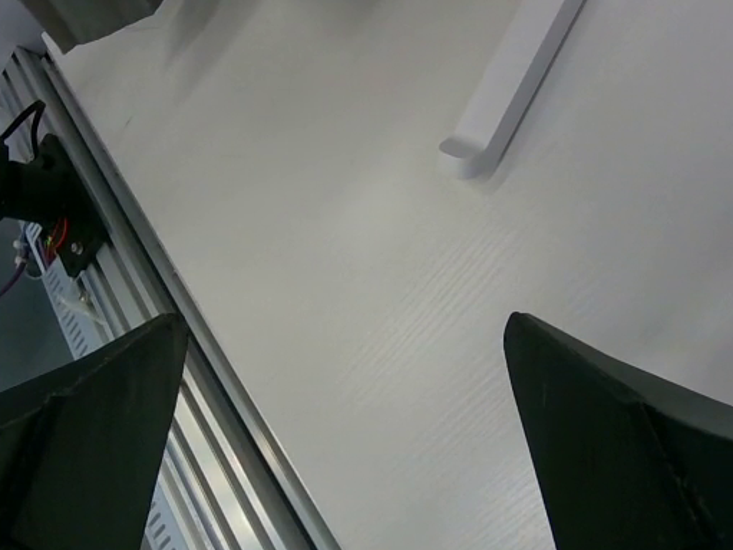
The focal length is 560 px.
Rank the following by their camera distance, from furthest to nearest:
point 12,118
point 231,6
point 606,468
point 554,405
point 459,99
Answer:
point 12,118 → point 231,6 → point 459,99 → point 554,405 → point 606,468

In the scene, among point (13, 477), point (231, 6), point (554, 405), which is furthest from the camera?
point (231, 6)

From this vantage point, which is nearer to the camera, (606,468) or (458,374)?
(606,468)

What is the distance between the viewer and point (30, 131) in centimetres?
68.4

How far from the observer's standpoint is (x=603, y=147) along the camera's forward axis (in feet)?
1.090

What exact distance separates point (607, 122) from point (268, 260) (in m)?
0.269

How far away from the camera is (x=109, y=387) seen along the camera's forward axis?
102 mm

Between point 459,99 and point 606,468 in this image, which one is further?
point 459,99

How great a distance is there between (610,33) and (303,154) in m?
0.237

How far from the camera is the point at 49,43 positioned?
729 millimetres

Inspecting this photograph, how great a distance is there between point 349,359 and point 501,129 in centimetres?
18.8

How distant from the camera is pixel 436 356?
1.216ft

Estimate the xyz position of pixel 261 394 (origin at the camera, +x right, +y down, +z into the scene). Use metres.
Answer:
(-0.083, 0.093, 0.444)

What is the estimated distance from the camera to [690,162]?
1.006ft

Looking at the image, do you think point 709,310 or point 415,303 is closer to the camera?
point 709,310

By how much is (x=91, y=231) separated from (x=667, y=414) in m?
0.614

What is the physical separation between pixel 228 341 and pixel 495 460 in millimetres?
239

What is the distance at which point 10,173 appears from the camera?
1.843 ft

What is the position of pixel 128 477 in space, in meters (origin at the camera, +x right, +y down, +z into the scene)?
(-0.047, 0.040, 0.110)

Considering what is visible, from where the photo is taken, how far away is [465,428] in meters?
0.354

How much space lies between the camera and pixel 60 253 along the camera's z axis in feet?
2.035

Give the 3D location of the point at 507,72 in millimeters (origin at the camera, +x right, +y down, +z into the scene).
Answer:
(88, -127, 349)

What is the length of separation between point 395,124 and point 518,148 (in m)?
0.098
